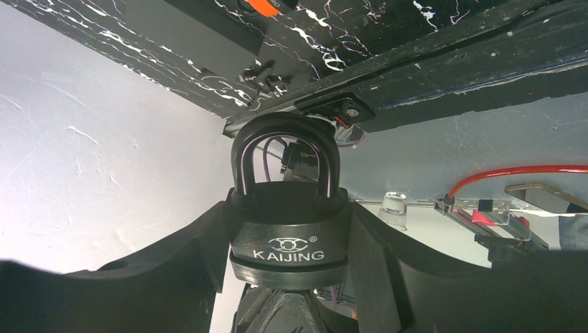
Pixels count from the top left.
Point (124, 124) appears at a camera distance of 0.646 m.
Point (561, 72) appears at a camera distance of 0.312 m.
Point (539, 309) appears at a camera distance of 0.037 m.
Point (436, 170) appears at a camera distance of 0.644 m.
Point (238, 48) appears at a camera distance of 0.389 m.
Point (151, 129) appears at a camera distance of 0.679 m.
